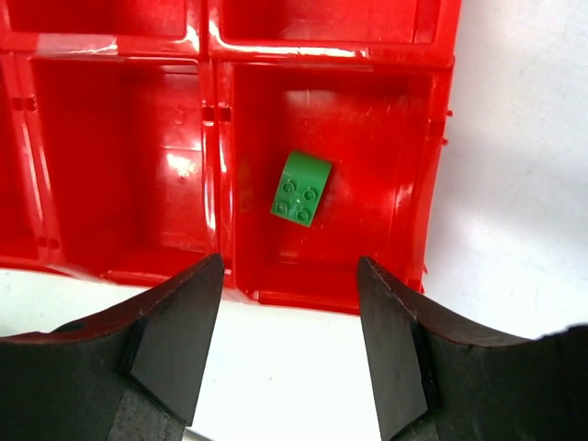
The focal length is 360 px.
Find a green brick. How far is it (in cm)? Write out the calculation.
Location: (305, 174)
Endpoints: (290, 219), (311, 157)
Size in the image = √((311 - 290)² + (219 - 157)²) = 65 px
Physical size ≈ 4.8 cm
Distance = focal length · physical size / size in the image = 360 · 4.8 / 65 = 26.6 cm
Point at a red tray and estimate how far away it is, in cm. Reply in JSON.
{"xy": [156, 115], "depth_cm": 27.6}
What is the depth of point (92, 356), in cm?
6.0
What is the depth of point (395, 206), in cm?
26.4
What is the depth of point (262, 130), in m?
0.235
